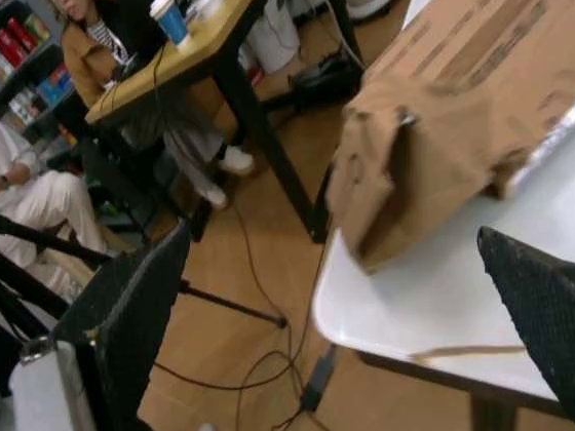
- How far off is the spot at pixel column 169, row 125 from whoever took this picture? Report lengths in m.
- I'd say 1.675 m.
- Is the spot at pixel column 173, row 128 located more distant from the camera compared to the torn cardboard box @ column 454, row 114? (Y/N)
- Y
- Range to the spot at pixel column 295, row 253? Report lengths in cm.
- I'd say 147.3 cm.
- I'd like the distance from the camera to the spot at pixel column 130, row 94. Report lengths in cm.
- It's about 130.5 cm away.
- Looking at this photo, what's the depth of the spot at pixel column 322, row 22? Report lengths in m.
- Somewhere near 2.633 m.
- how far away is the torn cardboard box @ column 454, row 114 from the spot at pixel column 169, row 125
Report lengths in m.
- That's roughly 1.682 m.
